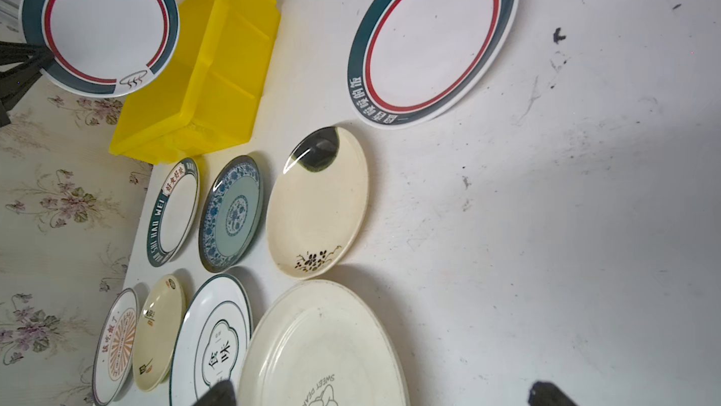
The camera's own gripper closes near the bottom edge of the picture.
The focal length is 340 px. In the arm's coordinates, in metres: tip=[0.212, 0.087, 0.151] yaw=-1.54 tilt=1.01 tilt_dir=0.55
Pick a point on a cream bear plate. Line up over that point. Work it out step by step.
Cream bear plate: at (324, 404)
Spot straight below the gripper: (529, 367)
Gap right in the picture ≈ -0.172 m
Gap up in the picture ≈ -0.033 m
Picture right, in the arm's axes = (cos(yaw), sin(yaw)) = (cos(-1.54), sin(-1.54)) = (0.031, -1.000)
Picture up, in the arm's axes = (-sin(yaw), cos(yaw)) = (1.000, 0.031)
Move = gap right × picture right + gap up × picture up = -0.172 × (0.031, -1.000) + (-0.033) × (1.000, 0.031) = (-0.038, 0.171) m
Target = tip + move = (0.212, 0.087) + (-0.038, 0.171) = (0.174, 0.258) m
Length of the move = √((-0.038)² + 0.171²) = 0.175 m
Lined up already (within 0.02 m)? 0.175 ≥ 0.02, so no
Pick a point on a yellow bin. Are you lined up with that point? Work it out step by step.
Yellow bin: at (189, 113)
Spot straight below the gripper: (529, 367)
Gap right in the picture ≈ -0.347 m
Gap up in the picture ≈ 0.269 m
Picture right, in the arm's axes = (cos(yaw), sin(yaw)) = (cos(-1.54), sin(-1.54)) = (0.031, -1.000)
Picture up, in the arm's axes = (-sin(yaw), cos(yaw)) = (1.000, 0.031)
Move = gap right × picture right + gap up × picture up = -0.347 × (0.031, -1.000) + 0.269 × (1.000, 0.031) = (0.258, 0.355) m
Target = tip + move = (0.212, 0.087) + (0.258, 0.355) = (0.470, 0.442) m
Length of the move = √(0.258² + 0.355²) = 0.439 m
Lined up (within 0.02 m)? 0.439 ≥ 0.02, so no
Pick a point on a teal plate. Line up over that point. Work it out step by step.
Teal plate: at (233, 204)
Spot straight below the gripper: (529, 367)
Gap right in the picture ≈ -0.371 m
Gap up in the picture ≈ 0.185 m
Picture right, in the arm's axes = (cos(yaw), sin(yaw)) = (cos(-1.54), sin(-1.54)) = (0.031, -1.000)
Picture up, in the arm's axes = (-sin(yaw), cos(yaw)) = (1.000, 0.031)
Move = gap right × picture right + gap up × picture up = -0.371 × (0.031, -1.000) + 0.185 × (1.000, 0.031) = (0.173, 0.377) m
Target = tip + move = (0.212, 0.087) + (0.173, 0.377) = (0.385, 0.464) m
Length of the move = √(0.173² + 0.377²) = 0.415 m
Lined up already (within 0.02 m)? 0.415 ≥ 0.02, so no
